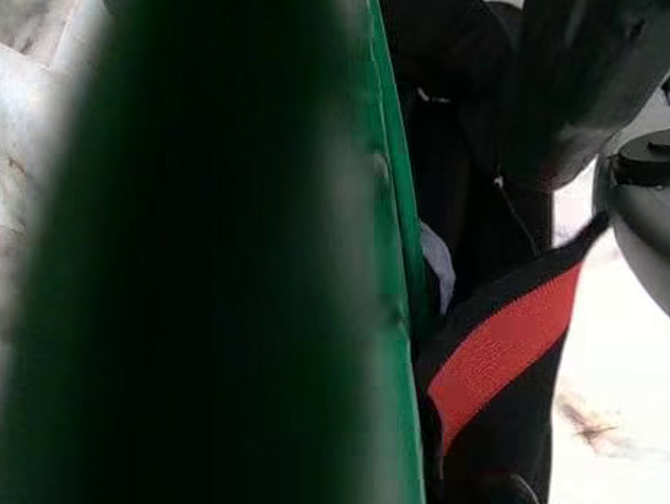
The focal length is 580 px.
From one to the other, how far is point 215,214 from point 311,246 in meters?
0.015

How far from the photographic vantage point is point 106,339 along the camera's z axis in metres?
0.073

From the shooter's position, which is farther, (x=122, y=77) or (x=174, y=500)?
(x=122, y=77)

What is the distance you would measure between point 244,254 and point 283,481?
1.17 inches

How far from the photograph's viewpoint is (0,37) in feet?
2.679

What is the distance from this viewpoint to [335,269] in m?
0.085

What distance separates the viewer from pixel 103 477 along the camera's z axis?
2.62 inches

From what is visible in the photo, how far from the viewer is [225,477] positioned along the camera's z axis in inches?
2.70

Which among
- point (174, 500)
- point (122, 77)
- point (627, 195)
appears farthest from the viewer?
point (627, 195)

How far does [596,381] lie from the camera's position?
0.866 metres

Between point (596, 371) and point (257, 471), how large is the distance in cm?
89.5

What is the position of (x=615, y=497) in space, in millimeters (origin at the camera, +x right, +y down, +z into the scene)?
(479, 418, 982)

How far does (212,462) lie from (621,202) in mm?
350

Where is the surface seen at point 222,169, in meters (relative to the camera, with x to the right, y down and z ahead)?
(-0.016, -0.012, 0.084)

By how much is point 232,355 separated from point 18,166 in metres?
0.990

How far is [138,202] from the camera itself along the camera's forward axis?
3.13 inches

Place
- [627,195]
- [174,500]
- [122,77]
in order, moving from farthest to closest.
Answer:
1. [627,195]
2. [122,77]
3. [174,500]

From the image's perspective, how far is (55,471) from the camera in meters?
0.068

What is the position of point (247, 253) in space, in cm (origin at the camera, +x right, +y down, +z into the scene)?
(-1.2, 0.0, 8.1)

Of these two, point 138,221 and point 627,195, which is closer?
point 138,221

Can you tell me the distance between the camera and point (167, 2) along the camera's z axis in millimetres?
99
